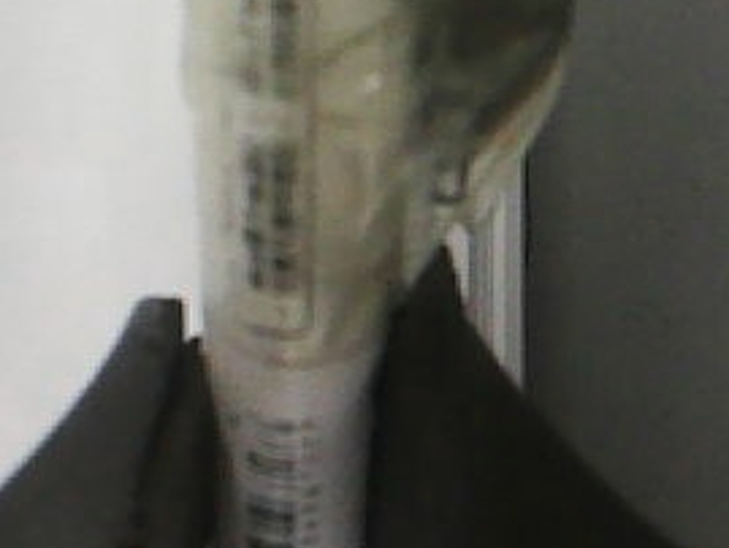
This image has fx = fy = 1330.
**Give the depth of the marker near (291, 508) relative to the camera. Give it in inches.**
approximately 4.6 inches

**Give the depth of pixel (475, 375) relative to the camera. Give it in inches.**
approximately 4.1 inches

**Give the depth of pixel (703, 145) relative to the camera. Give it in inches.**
approximately 40.0 inches

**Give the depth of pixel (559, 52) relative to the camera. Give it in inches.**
approximately 4.2 inches

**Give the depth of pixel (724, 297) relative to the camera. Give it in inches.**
approximately 39.8 inches

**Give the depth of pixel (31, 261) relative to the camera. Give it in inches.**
approximately 11.6 inches

